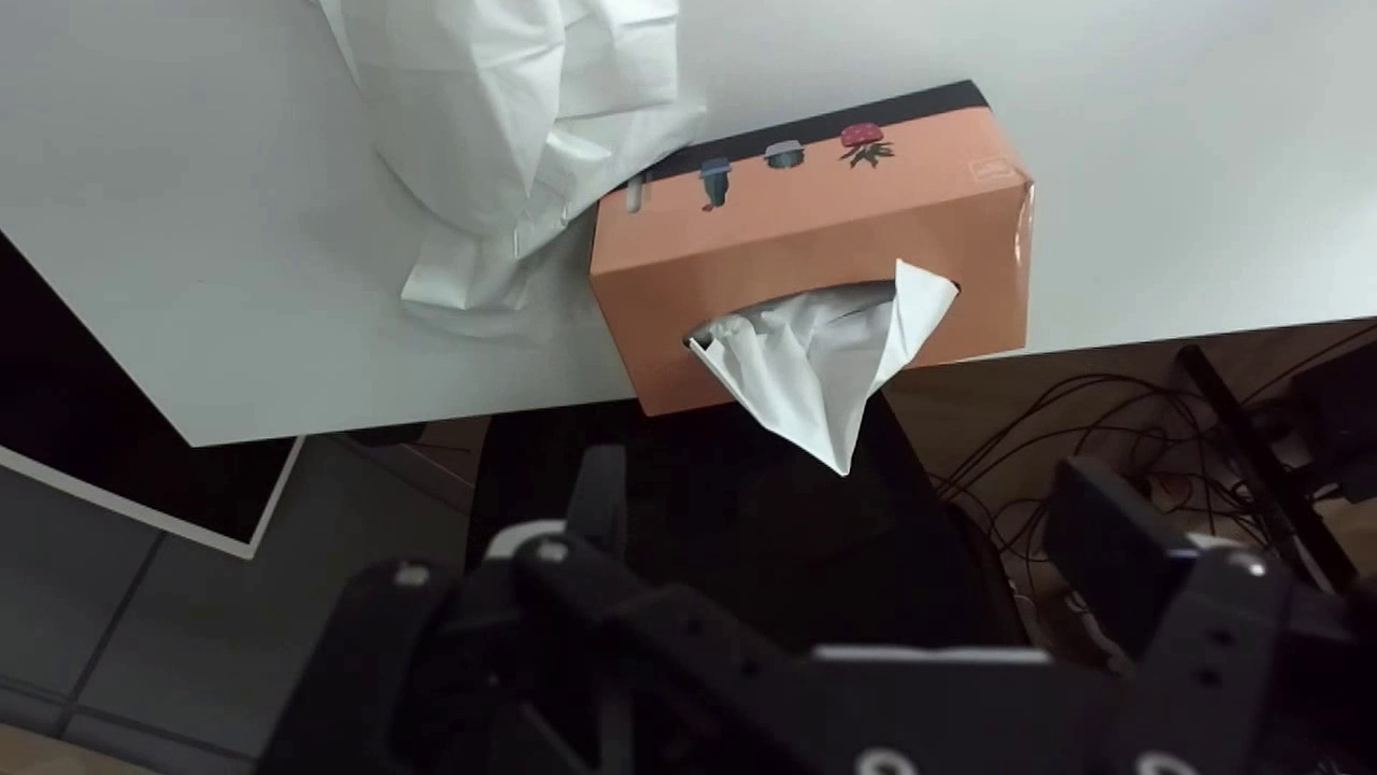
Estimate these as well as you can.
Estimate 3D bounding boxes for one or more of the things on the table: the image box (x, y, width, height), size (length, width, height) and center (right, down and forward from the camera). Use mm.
white plastic bag: [402, 103, 299, 207]; [211, 63, 55]; [-91, -119, 506] mm

